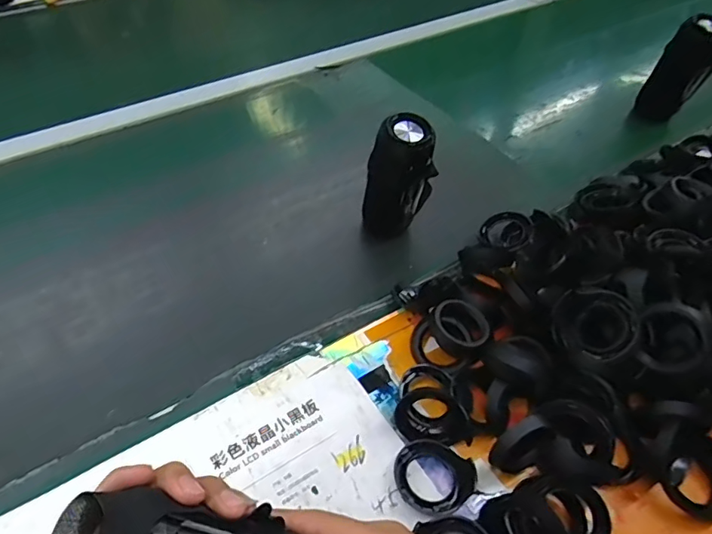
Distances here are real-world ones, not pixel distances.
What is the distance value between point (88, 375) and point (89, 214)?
18.46 inches

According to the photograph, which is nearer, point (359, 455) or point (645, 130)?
point (359, 455)

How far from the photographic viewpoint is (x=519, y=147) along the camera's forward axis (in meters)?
0.81

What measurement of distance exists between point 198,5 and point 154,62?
202mm

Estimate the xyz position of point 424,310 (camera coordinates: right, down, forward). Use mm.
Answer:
(71, 46, 548)

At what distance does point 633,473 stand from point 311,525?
314 mm

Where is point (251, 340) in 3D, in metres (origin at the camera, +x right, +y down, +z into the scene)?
(-0.121, 0.085, 0.573)

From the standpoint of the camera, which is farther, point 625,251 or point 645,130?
point 645,130

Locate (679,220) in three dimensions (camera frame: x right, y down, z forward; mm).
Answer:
(349, -50, 586)

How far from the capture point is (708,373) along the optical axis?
0.46 metres

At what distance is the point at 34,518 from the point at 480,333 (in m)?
0.43

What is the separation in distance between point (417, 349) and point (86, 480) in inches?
12.73

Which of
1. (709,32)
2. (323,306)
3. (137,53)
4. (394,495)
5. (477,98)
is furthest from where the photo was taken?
(137,53)

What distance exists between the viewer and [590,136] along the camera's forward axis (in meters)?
0.84

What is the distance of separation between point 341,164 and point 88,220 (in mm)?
467

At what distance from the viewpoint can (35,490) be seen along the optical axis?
40.3cm

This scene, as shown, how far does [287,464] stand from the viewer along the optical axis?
0.45 metres

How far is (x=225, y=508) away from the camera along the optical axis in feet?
0.89

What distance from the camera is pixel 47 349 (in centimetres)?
50.3

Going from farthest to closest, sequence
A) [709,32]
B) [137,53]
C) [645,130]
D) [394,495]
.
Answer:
[137,53] > [645,130] > [709,32] > [394,495]

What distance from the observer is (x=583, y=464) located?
41.8 centimetres

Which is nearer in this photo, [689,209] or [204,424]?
[204,424]

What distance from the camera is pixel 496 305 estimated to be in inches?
21.44
